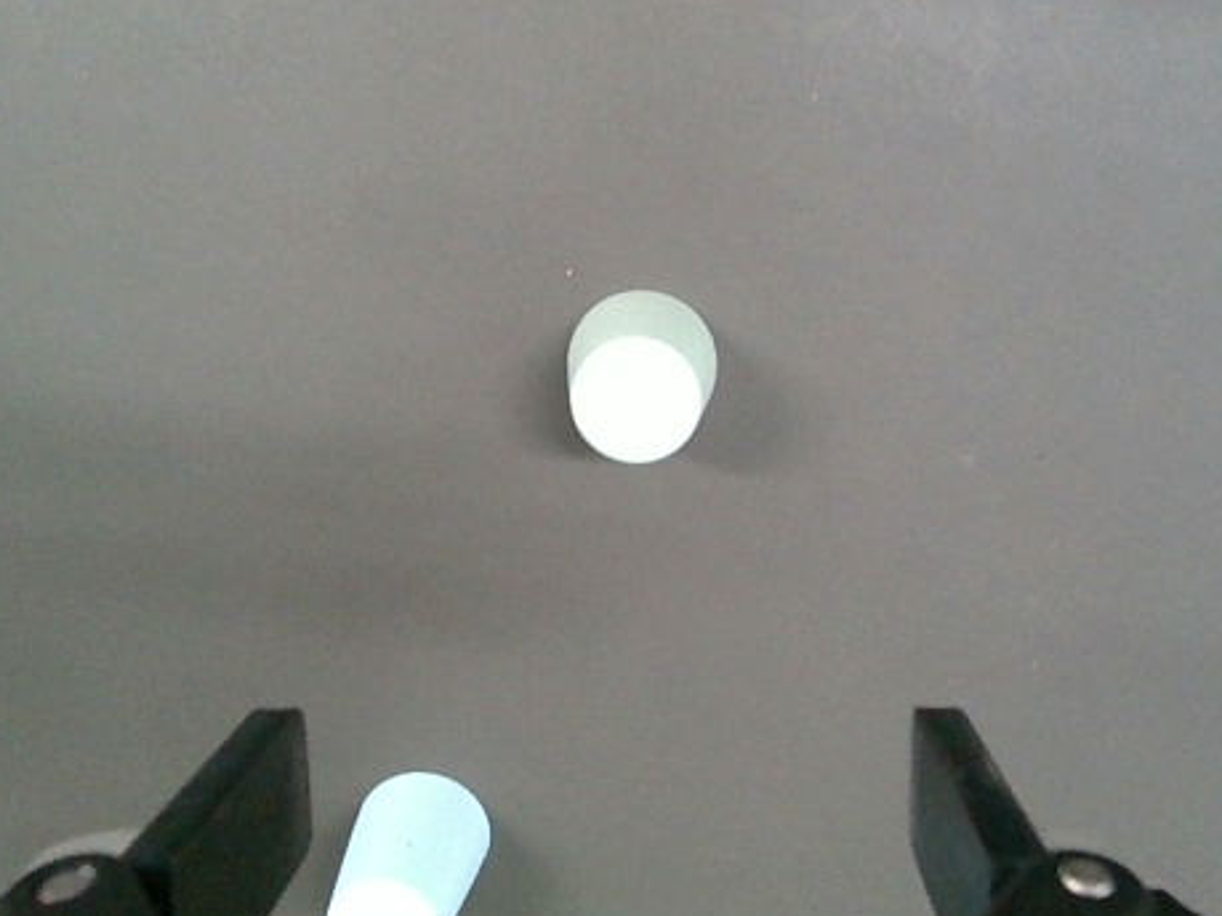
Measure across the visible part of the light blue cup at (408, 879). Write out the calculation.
Actual span ≈ 6.8 cm
Edge pixels: (344, 851), (463, 904)
Apparent span = √((463 − 344)² + (904 − 851)²) = 130 px
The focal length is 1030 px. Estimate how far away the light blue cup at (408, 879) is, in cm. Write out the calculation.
Depth = focal length × actual span / apparent span = 1030 × 6.8 / 130 = 53.9 cm
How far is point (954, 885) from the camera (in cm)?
12.8
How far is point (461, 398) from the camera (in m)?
0.536
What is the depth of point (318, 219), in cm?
51.8
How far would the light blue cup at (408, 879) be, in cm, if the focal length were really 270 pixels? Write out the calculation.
Depth = focal length × actual span / apparent span = 270 × 6.8 / 130 = 14.1 cm
